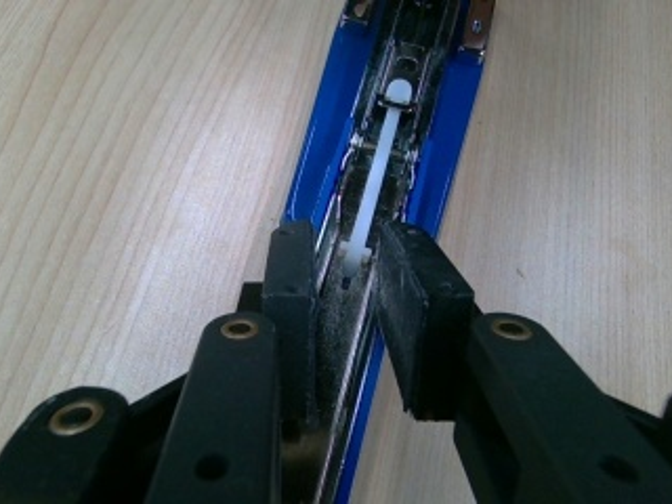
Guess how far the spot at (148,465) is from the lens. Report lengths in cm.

6.2 cm.

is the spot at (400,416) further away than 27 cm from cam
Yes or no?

No.

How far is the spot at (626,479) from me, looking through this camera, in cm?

5.1 cm.

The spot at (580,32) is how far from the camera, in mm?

197 mm.

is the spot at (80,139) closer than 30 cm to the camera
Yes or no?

Yes.

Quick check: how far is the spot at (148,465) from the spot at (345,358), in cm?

4.6 cm.

